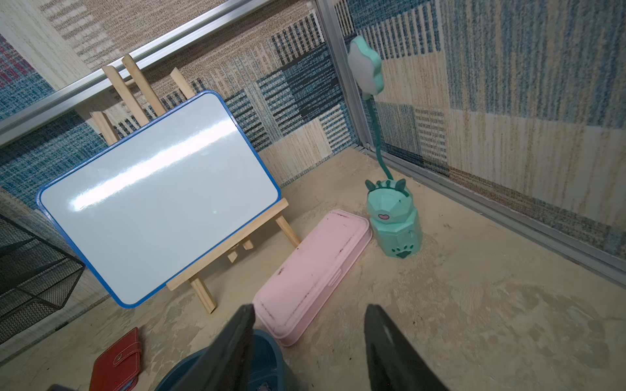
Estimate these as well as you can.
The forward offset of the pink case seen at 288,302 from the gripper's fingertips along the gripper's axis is 14.1 centimetres.
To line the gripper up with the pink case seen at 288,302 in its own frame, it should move 3.0 centimetres left and 16.6 centimetres down.
